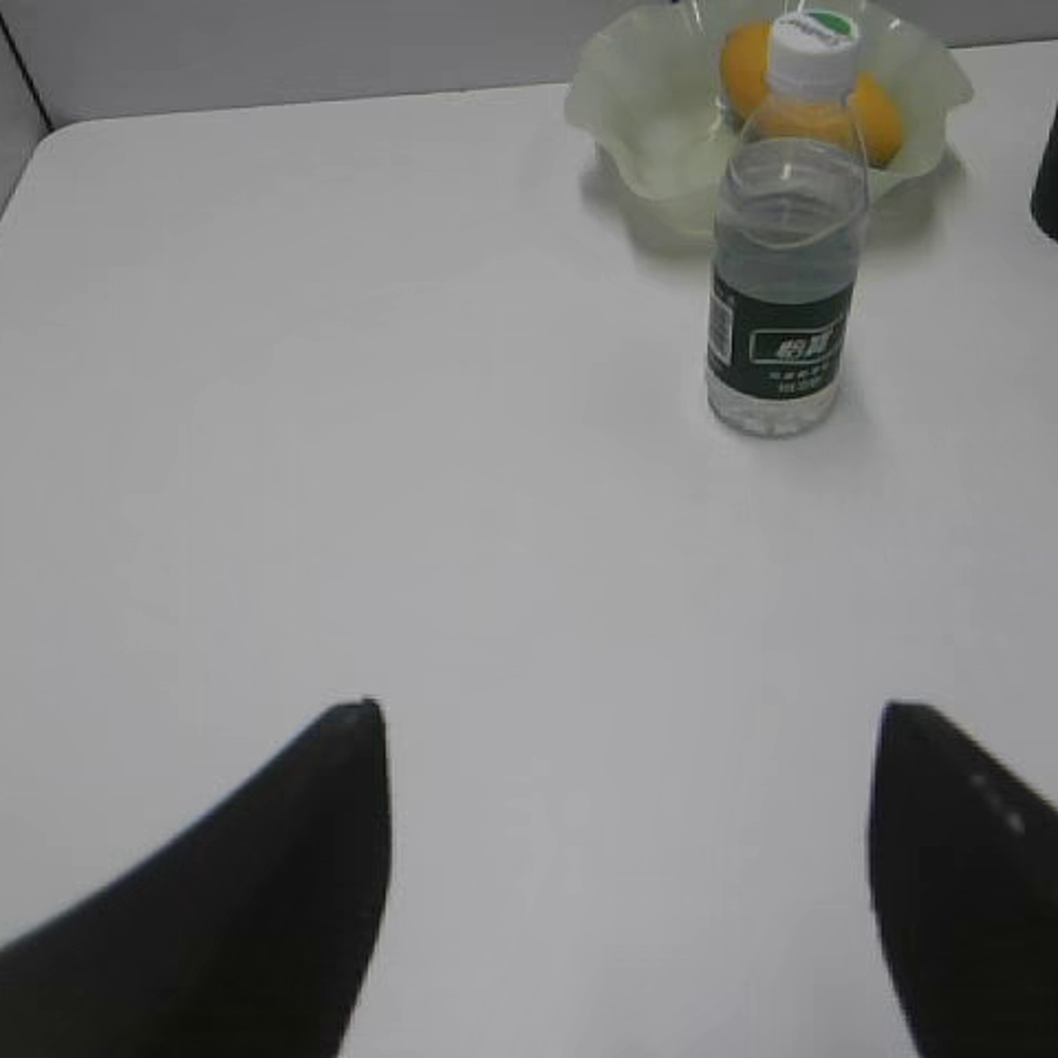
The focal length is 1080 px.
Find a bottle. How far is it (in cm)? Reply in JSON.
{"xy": [790, 221], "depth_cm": 39.9}
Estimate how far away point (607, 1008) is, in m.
0.33
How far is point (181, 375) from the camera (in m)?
0.52
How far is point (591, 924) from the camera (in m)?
0.34
